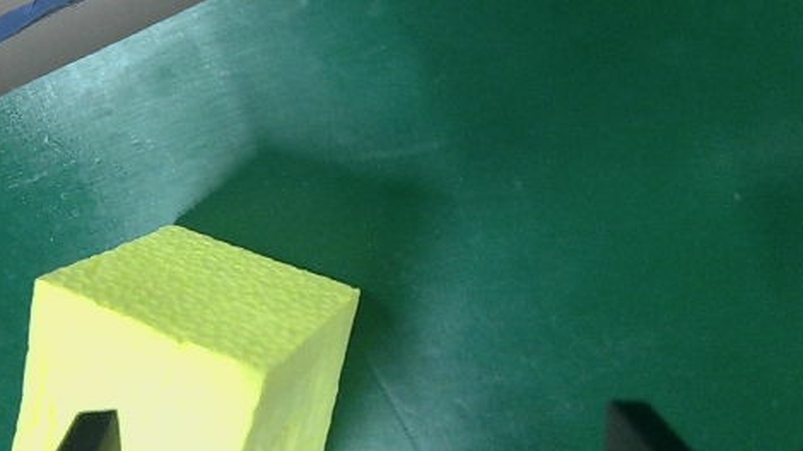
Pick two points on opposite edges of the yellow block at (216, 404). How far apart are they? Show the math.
Real span ≈ 8.0 cm
Opposite edges: (25, 360), (328, 430)
Span in the image = √((328 − 25)² + (430 − 360)²) = 311 px
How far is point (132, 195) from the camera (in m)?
0.233
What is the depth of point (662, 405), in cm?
18.6
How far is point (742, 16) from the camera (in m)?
0.172
